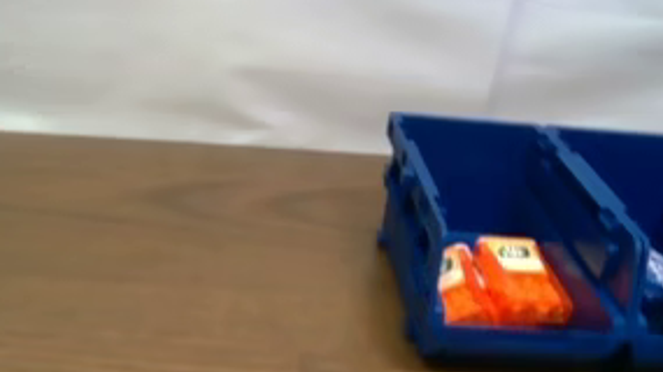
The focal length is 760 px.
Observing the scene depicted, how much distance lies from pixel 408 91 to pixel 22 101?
29.7cm

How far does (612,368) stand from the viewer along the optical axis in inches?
15.65

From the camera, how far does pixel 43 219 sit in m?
0.474

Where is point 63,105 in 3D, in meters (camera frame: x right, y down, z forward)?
(-0.207, -0.062, 0.575)

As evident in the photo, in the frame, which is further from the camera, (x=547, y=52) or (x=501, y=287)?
(x=547, y=52)

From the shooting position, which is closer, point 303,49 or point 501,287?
point 501,287

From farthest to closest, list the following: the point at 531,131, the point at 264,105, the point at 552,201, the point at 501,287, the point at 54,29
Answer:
the point at 264,105 > the point at 54,29 > the point at 531,131 > the point at 552,201 > the point at 501,287

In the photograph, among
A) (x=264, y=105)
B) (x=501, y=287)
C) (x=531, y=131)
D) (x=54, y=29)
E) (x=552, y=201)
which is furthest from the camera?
(x=264, y=105)

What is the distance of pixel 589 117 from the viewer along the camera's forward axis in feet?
2.063

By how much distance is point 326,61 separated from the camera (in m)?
0.583

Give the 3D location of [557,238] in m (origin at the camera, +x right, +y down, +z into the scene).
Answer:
(0.126, 0.031, 0.439)

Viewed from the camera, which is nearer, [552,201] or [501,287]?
[501,287]

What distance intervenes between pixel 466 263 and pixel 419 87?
0.702 ft

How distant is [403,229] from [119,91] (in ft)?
0.865

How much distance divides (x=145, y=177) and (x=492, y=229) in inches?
9.69

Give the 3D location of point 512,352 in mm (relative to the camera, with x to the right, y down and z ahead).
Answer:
(89, 83, 377)

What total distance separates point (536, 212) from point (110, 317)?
0.850 feet

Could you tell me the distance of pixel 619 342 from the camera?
14.82 inches

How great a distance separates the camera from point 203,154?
1.941 feet

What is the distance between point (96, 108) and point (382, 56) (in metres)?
0.222

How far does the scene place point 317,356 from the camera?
385 millimetres

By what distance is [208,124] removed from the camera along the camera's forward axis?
0.595 metres

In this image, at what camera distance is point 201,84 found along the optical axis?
22.83 inches
